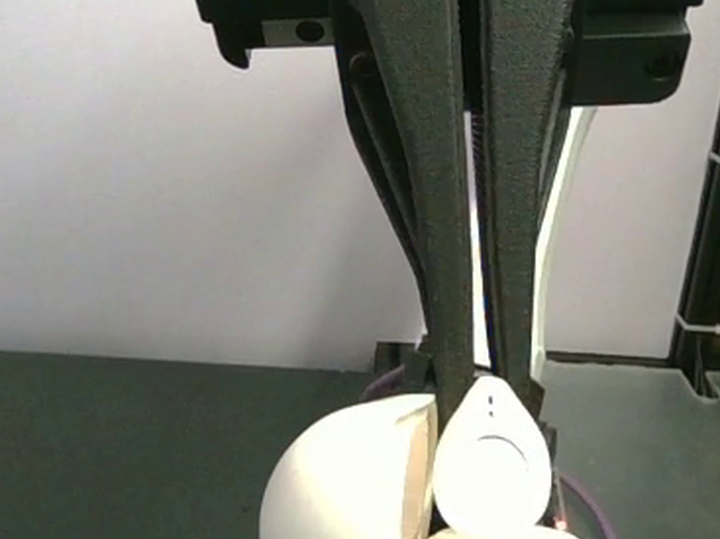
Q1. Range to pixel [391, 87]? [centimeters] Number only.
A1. 12.6

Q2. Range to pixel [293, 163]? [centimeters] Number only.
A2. 74.0

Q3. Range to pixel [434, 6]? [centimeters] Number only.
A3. 12.3

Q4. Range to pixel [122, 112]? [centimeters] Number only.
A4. 72.7

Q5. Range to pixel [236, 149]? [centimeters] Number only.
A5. 73.6

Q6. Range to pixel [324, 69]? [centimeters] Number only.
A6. 71.1

